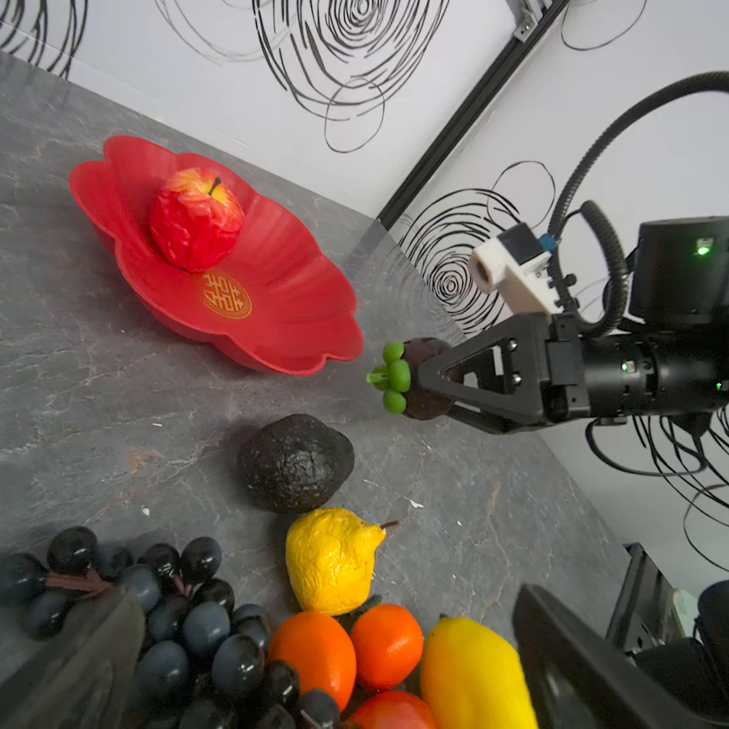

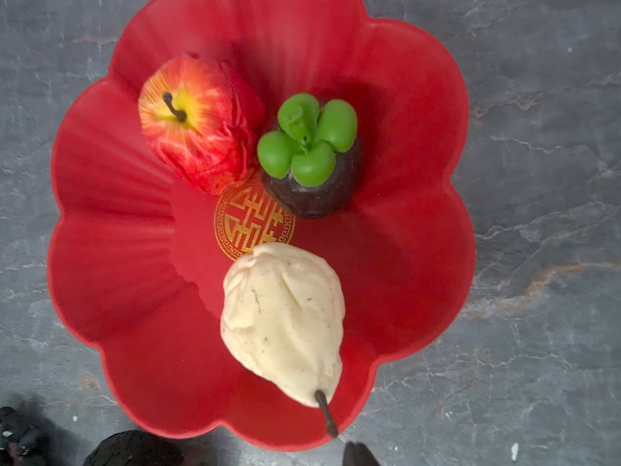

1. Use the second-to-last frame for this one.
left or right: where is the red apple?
left
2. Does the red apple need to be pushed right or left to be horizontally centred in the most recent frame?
right
